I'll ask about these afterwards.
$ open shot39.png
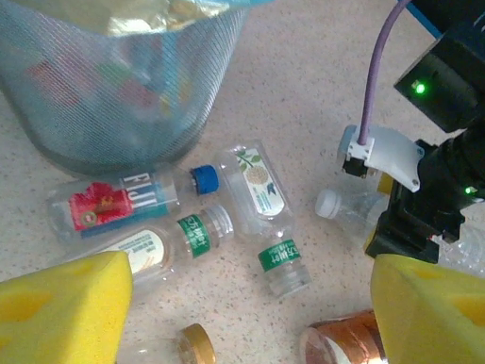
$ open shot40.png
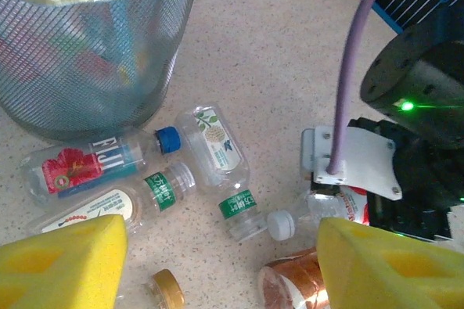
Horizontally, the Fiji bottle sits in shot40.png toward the left.
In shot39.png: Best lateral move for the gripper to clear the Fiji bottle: right.
